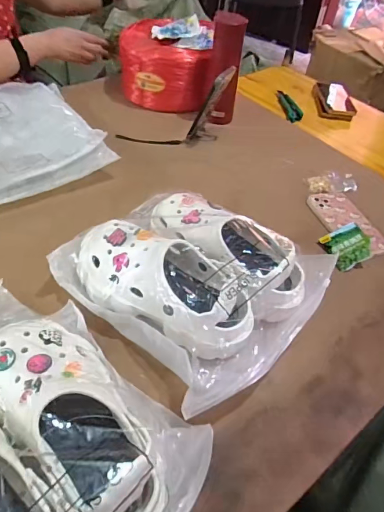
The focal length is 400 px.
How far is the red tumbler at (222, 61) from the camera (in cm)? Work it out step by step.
Opposite edges: (231, 12), (213, 123)
Real size ≈ 24.9 cm
Size in pixels = √((231 - 213)² + (123 - 12)²) = 112 px
Depth = focal length · real size / size in pixels = 400 · 24.9 / 112 = 88.9 cm
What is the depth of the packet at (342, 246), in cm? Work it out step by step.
Opposite edges: (327, 253), (362, 230)
Real size ≈ 7.1 cm
Size in pixels = √((362 - 327)² + (253 - 230)²) = 42 px
Depth = focal length · real size / size in pixels = 400 · 7.1 / 42 = 67.6 cm
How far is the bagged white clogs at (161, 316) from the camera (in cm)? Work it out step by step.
Opposite edges: (97, 224), (251, 386)
Real size ≈ 30.9 cm
Size in pixels = √((251 - 97)² + (386 - 224)²) = 224 px
Depth = focal length · real size / size in pixels = 400 · 30.9 / 224 = 55.2 cm
